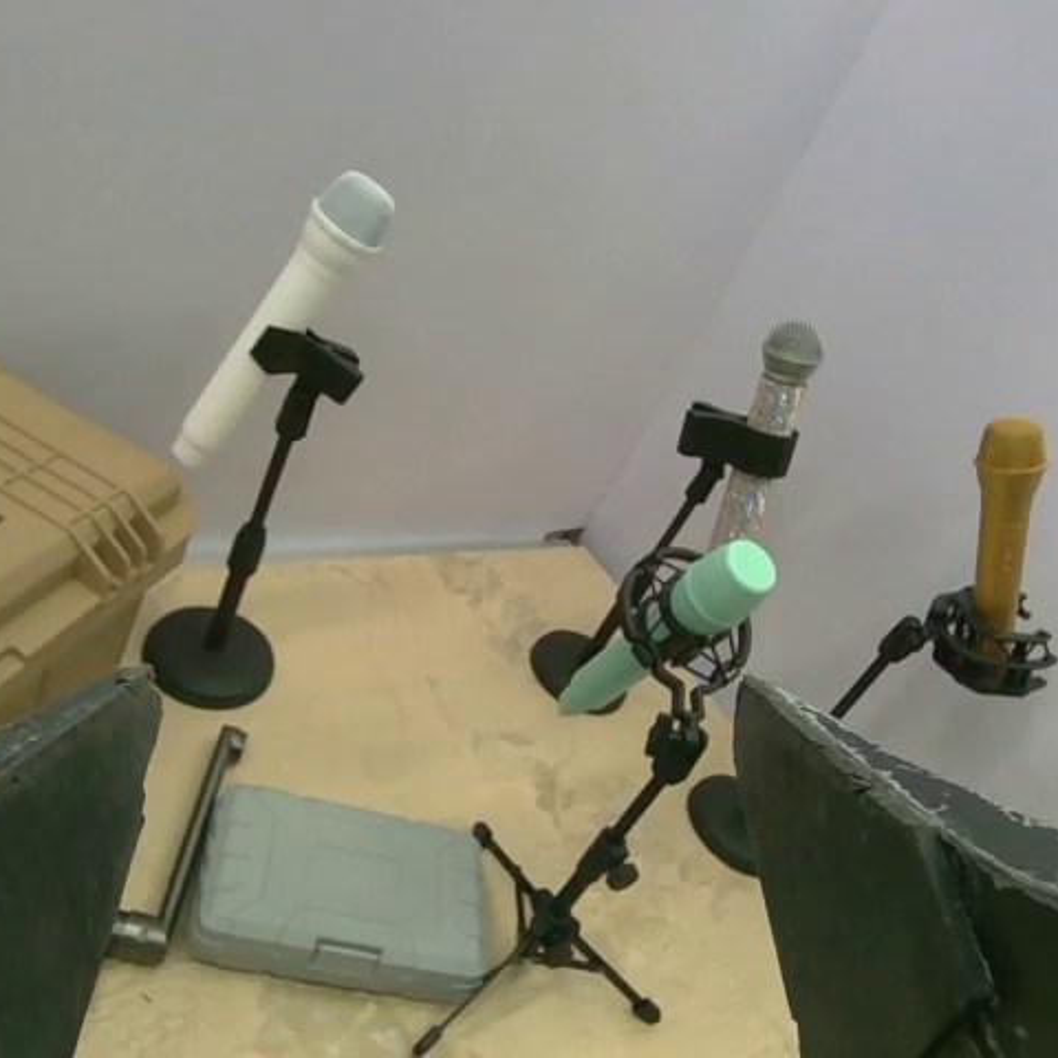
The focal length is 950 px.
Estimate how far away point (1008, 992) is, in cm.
7.1
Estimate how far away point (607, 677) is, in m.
0.66
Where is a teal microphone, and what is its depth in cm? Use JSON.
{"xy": [726, 583], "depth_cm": 54.8}
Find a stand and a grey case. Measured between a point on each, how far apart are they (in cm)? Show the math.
Stand: at (206, 651), depth ≈ 79.2 cm
Grey case: at (342, 898), depth ≈ 63.0 cm
Offset across the image ≈ 20.2 cm
Depth offset = 79.2 - 63.0 = 16.2 cm
Total distance = √(offset across the image² + depth offset²) = √(20.2² + 16.2²) = 25.9 cm
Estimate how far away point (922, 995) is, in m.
0.08
